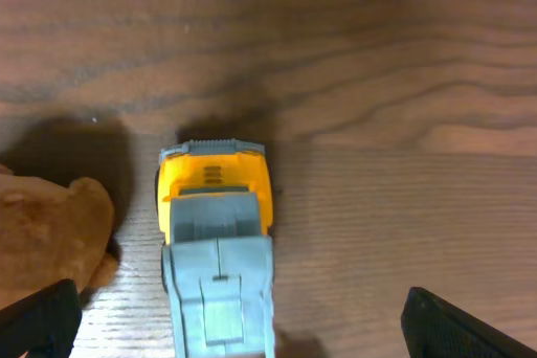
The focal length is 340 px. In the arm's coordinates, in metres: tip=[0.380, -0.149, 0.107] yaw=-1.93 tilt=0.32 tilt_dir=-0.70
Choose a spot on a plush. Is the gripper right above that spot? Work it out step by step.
Plush: pixel (9, 231)
Going straight down, the gripper lands at: (226, 258)
Error right in the image ≈ -0.087 m
Error up in the image ≈ 0.011 m
Image right, in the arm's axes = (cos(yaw), sin(yaw)) = (cos(-1.93), sin(-1.93)) = (-0.352, -0.936)
Image up, in the arm's axes = (-sin(yaw), cos(yaw)) = (0.936, -0.352)
Move = error right × image right + error up × image up = -0.087 × (-0.352, -0.936) + 0.011 × (0.936, -0.352) = (0.041, 0.078) m
New position = tip + move = (0.380, -0.149) + (0.041, 0.078) = (0.421, -0.071) m
Distance to move = √(0.041² + 0.078²) = 0.088 m
Lined up (within 0.02 m)? 0.088 ≥ 0.02, so no
